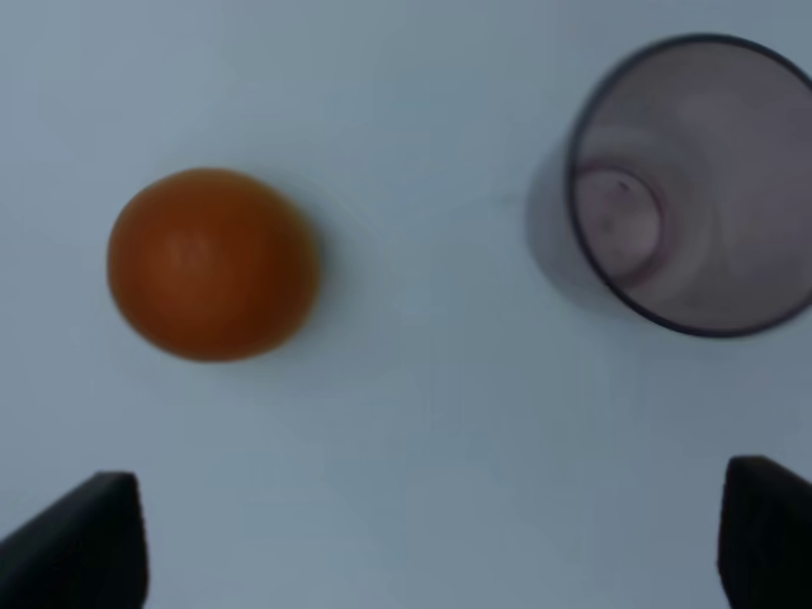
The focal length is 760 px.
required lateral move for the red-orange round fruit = left
